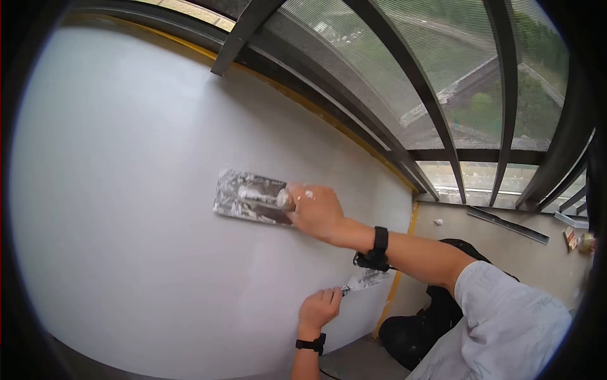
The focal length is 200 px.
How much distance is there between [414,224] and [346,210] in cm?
47.6

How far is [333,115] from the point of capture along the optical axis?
1.293 feet

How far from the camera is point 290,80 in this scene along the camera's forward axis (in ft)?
1.01

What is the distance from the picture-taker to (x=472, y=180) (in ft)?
1.90

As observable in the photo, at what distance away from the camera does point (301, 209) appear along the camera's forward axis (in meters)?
0.30

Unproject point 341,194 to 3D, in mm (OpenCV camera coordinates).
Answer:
(91, 14, 489)

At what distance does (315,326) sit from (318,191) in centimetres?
34.8

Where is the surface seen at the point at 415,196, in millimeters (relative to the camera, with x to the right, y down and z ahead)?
(498, 33, 779)

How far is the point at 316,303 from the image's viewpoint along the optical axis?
0.40 metres

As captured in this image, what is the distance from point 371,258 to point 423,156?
298 mm

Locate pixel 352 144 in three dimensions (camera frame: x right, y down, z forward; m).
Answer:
(0.126, -0.120, 0.507)

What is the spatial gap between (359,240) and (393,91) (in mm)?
347

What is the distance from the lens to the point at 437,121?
0.811 ft

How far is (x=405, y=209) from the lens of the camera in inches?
29.12

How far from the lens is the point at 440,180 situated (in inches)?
27.88

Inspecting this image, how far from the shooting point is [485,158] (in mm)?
474
